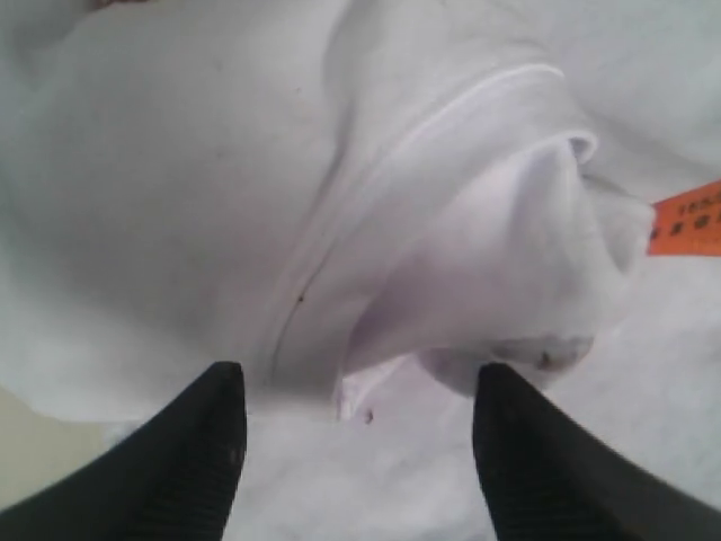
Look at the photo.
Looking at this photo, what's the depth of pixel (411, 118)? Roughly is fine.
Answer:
Roughly 12 centimeters.
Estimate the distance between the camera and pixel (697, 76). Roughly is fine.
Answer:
Roughly 16 centimeters.
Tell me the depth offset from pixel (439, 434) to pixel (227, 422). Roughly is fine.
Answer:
Roughly -5 centimeters.
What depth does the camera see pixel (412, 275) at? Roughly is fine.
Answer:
Roughly 13 centimeters.
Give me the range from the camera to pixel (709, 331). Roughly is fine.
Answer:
Roughly 14 centimeters.
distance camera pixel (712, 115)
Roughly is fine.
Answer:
Roughly 16 centimeters.
